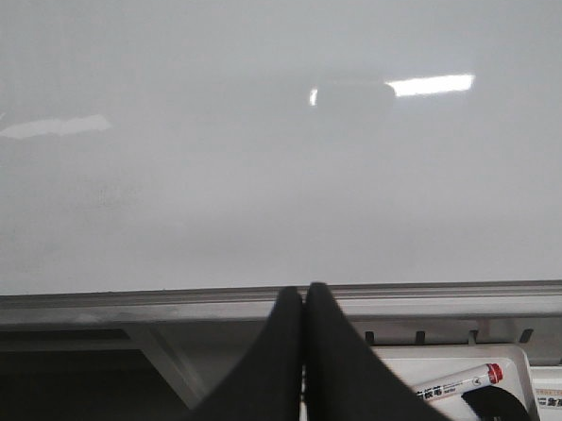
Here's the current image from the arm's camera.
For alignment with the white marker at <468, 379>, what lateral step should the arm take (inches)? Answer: right 5.1 inches
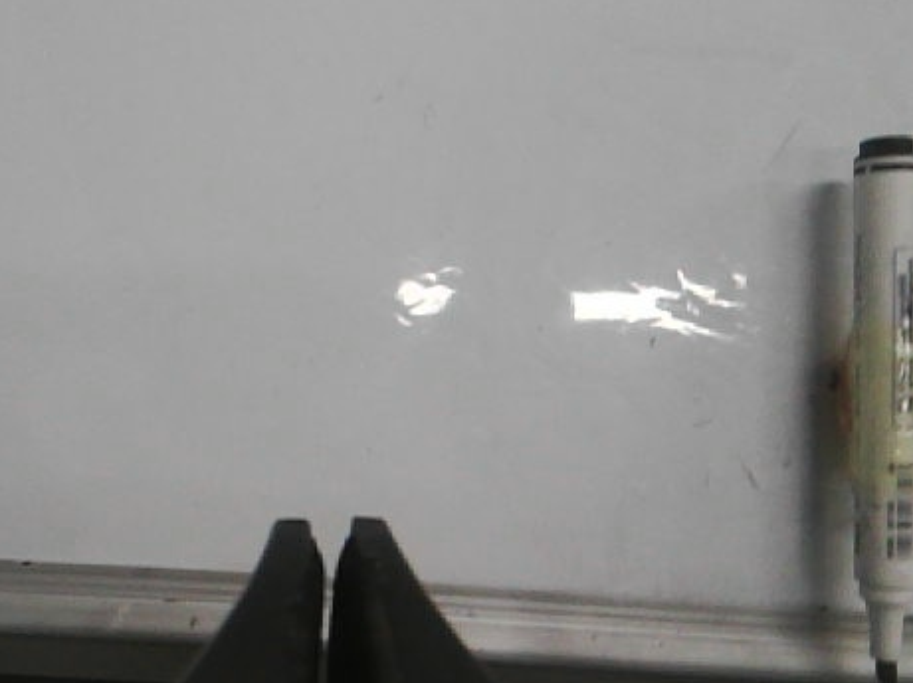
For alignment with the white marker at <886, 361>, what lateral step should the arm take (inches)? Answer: right 5.8 inches
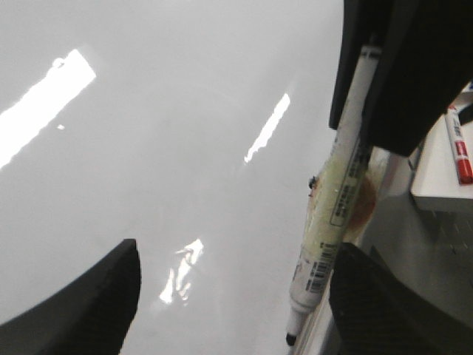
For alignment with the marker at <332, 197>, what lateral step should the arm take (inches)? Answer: right 1.6 inches
